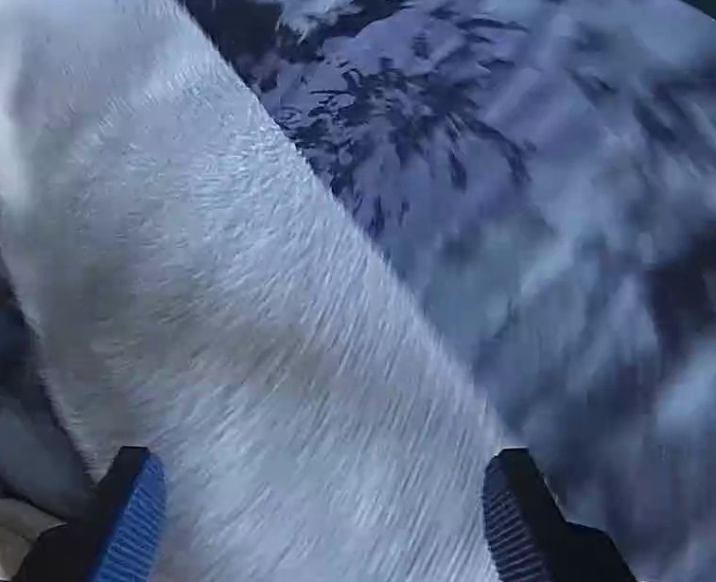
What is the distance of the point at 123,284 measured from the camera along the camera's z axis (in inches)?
9.32

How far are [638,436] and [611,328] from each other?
0.028m

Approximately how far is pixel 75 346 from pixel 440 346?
140mm

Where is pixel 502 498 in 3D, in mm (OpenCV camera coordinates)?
(19, 27, 89)

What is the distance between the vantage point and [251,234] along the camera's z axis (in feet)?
0.703

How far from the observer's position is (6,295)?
0.905 ft

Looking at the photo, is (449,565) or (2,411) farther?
(2,411)

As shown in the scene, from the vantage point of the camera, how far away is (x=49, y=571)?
2.70 inches

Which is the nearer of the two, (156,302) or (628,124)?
(628,124)

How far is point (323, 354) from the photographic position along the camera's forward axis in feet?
0.670

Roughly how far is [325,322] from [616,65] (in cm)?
10.8

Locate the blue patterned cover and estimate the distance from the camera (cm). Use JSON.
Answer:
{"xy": [655, 214], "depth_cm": 16.3}

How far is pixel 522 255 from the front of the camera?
179 millimetres

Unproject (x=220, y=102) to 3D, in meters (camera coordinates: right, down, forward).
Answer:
(-0.044, -0.061, 0.219)

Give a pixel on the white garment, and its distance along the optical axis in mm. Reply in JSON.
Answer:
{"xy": [249, 346], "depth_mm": 215}

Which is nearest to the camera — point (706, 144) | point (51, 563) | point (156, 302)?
point (51, 563)

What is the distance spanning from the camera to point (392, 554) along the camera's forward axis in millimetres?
195

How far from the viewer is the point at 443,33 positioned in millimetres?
186
